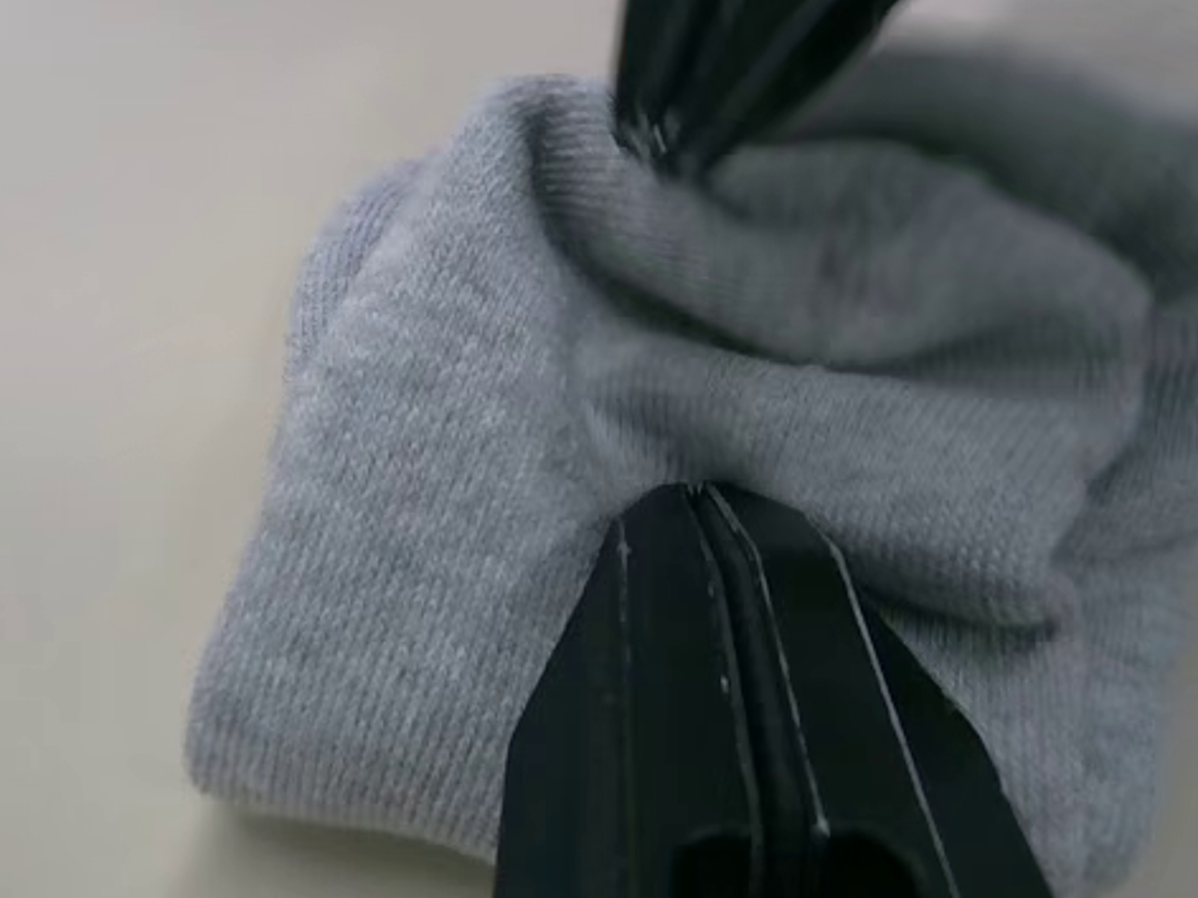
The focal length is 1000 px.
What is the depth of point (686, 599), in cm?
7.1
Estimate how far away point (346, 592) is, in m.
0.084
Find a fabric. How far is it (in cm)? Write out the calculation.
Pixel: (955, 318)
Opposite edges: (289, 362), (1193, 549)
Apparent span = √((1193 − 289)² + (549 − 362)²) = 923 px
Physical span ≈ 9.0 cm
Depth = focal length × physical span / apparent span = 1000 × 9.0 / 923 = 9.8 cm
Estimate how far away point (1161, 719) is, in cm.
8.8
